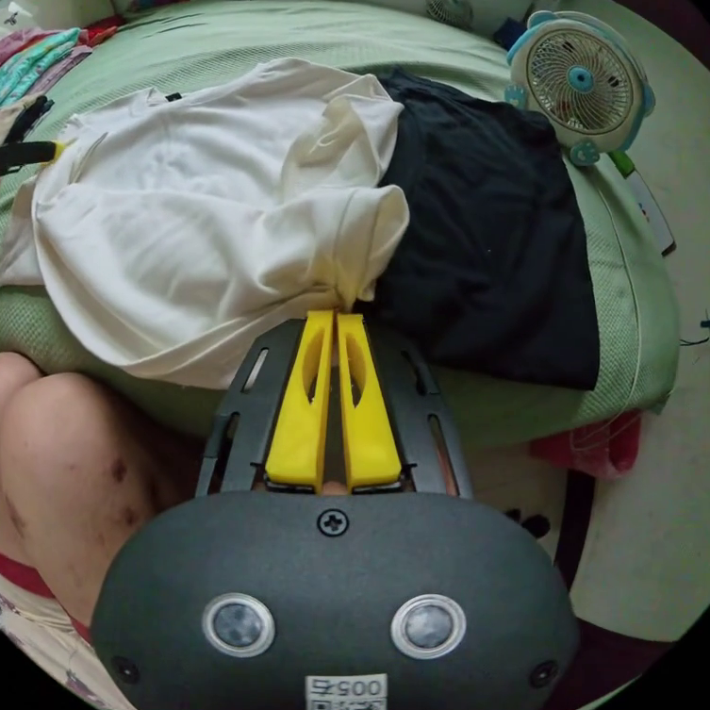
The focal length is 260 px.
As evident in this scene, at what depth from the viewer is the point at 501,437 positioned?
0.779 feet

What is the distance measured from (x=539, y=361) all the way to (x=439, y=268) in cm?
11.7

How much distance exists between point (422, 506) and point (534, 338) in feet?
0.642

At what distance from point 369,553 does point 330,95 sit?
0.353 meters

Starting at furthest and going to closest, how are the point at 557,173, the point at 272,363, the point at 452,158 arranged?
the point at 557,173
the point at 452,158
the point at 272,363

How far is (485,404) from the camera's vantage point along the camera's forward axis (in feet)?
0.669

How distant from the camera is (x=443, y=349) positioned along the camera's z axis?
165 millimetres

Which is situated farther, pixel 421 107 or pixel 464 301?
pixel 421 107

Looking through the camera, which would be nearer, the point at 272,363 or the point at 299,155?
the point at 272,363

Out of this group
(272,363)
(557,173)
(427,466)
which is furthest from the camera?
(557,173)

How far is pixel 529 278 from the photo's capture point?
0.636ft

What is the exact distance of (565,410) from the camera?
236mm

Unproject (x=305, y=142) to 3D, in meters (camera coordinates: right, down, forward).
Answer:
(-0.039, -0.174, 0.169)

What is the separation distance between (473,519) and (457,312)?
141 mm

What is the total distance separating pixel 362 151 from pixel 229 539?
23.0cm

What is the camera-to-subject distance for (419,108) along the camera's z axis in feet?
0.643

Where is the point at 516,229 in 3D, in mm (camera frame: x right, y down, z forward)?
(154, -113, 203)

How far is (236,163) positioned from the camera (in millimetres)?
180

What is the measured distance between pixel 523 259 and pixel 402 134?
6.32 inches

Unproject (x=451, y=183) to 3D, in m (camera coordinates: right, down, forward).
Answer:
(0.088, -0.148, 0.192)

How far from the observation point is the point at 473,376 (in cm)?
18.8

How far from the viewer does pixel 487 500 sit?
2.248 feet

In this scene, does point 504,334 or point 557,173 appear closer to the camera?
point 504,334
